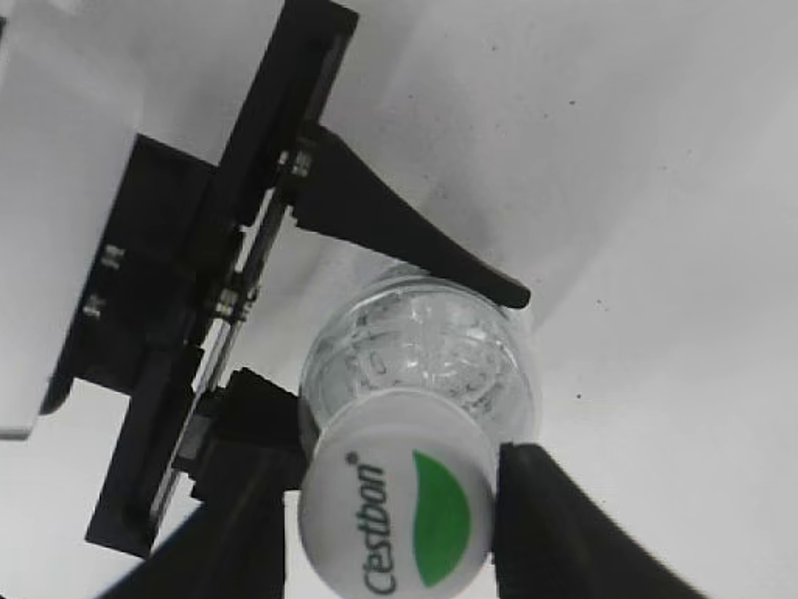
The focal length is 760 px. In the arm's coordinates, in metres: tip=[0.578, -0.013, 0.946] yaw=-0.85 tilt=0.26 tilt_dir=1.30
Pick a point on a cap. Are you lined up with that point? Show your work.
Cap: at (399, 523)
Going straight down, the gripper lands at: (391, 505)
Gap right in the image ≈ 0.002 m
Gap up in the image ≈ 0.001 m
Image right, in the arm's axes = (cos(yaw), sin(yaw)) = (cos(-0.85), sin(-0.85)) = (0.660, -0.751)
Image up, in the arm's axes = (-sin(yaw), cos(yaw)) = (0.751, 0.660)
Move = gap right × image right + gap up × image up = 0.002 × (0.660, -0.751) + 0.001 × (0.751, 0.660) = (0.002, -0.001) m
Goal = tip + move = (0.578, -0.013) + (0.002, -0.001) = (0.580, -0.014) m
Distance to move = √(0.002² + (-0.001)²) = 0.002 m
Lined up (within 0.02 m)? 0.002 < 0.02, so yes
